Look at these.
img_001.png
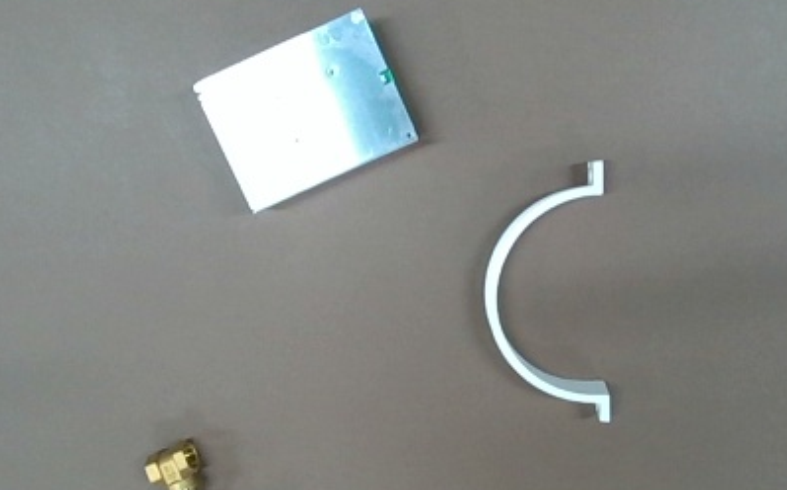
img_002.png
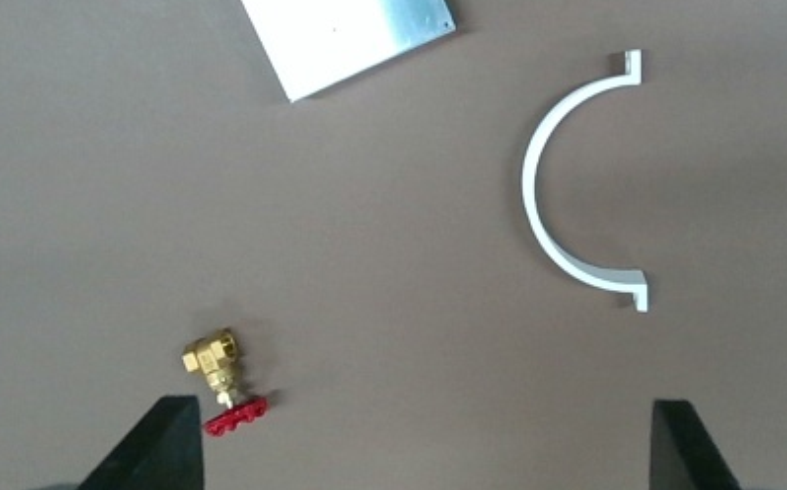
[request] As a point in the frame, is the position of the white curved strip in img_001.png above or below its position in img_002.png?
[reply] below
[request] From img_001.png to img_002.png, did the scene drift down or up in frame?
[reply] up
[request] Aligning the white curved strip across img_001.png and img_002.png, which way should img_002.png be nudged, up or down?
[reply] down
